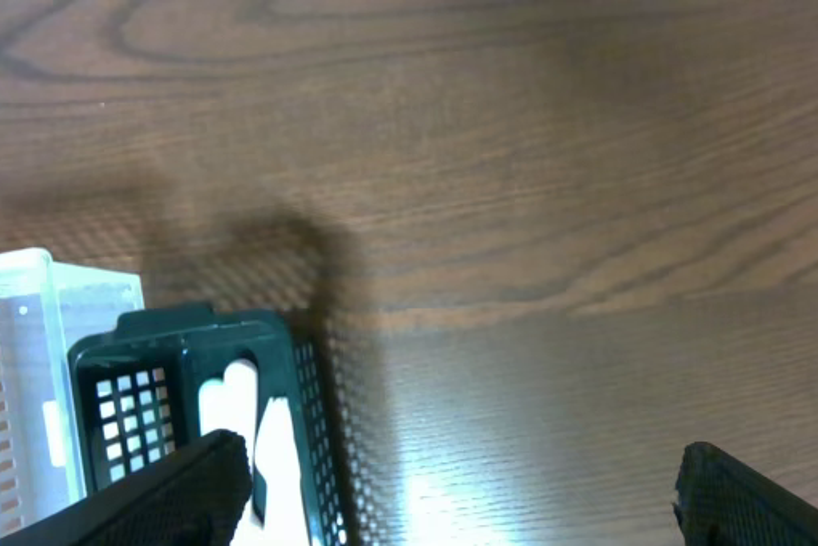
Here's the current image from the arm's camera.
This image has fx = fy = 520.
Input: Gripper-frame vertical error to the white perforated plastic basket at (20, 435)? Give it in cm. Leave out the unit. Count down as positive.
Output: 17.6
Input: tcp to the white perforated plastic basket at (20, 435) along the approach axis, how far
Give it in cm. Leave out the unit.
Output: 21.3
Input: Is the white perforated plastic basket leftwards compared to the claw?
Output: yes
